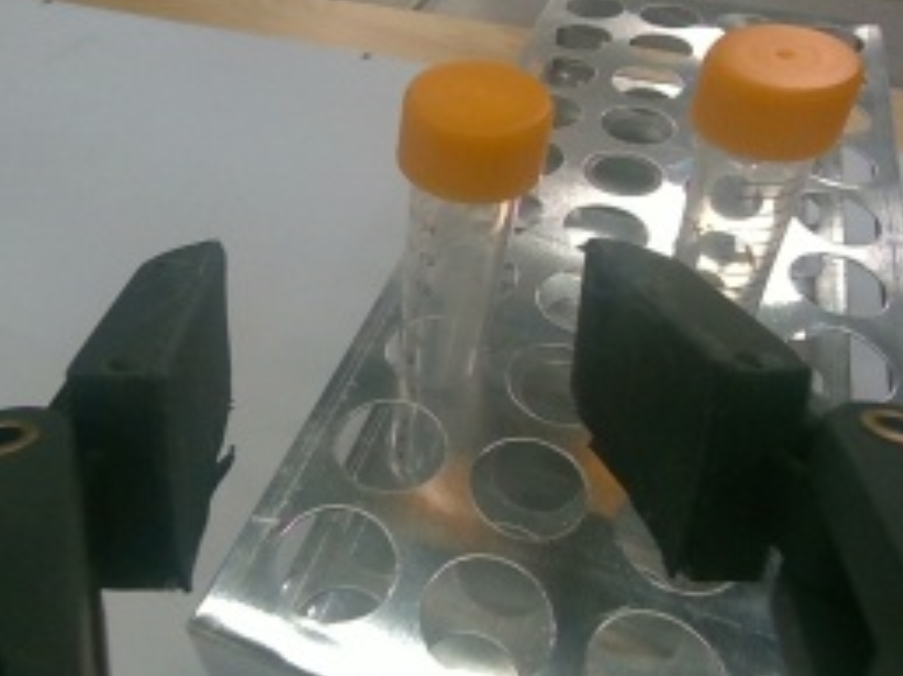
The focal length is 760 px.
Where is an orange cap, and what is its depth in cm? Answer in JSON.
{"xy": [477, 106], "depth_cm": 10.4}
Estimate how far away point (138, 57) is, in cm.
39.0
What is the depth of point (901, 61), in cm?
178.5
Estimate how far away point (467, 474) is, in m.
0.126
